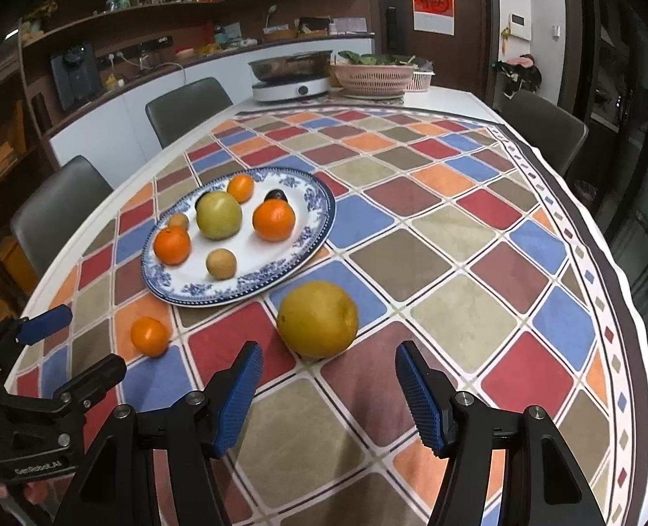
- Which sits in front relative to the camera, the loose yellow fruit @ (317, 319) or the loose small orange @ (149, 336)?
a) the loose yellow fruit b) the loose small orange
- a) the loose yellow fruit
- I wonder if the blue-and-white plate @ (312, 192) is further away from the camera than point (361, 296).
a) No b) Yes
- b) Yes
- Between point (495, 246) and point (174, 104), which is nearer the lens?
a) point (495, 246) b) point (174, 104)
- a) point (495, 246)
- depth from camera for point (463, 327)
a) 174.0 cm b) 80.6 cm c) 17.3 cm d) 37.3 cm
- c) 17.3 cm
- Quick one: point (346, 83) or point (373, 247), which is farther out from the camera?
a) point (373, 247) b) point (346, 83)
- b) point (346, 83)
